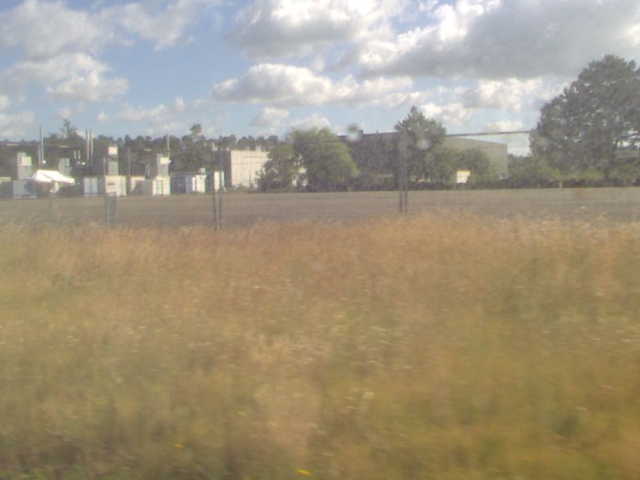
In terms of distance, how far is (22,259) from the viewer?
30.3 ft

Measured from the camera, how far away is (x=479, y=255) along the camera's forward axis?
6440 mm

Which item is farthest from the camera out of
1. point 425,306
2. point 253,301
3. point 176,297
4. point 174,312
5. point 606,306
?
point 176,297

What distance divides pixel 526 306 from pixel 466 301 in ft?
1.97

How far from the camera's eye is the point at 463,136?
1051 cm

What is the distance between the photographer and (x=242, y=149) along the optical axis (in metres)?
12.5

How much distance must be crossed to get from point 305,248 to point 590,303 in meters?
2.79

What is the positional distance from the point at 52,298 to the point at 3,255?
3.80 meters

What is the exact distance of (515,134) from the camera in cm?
1008

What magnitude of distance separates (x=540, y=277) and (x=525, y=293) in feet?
1.04

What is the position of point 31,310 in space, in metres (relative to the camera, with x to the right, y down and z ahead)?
(-2.78, 0.65, 6.82)

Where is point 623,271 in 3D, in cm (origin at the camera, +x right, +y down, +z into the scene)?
(252, 25, 605)

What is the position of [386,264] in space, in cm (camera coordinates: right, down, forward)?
(59, 20, 637)

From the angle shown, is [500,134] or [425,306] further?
[500,134]

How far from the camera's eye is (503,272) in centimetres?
637

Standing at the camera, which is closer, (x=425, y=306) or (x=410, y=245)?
(x=425, y=306)

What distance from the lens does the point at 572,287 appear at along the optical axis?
20.1 ft

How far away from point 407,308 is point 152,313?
2592 mm

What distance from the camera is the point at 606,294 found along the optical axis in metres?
5.63

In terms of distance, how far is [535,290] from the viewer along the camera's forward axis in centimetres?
579

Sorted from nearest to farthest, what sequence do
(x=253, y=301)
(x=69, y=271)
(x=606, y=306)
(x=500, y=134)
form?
(x=253, y=301)
(x=606, y=306)
(x=69, y=271)
(x=500, y=134)

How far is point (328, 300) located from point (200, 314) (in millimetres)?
1391
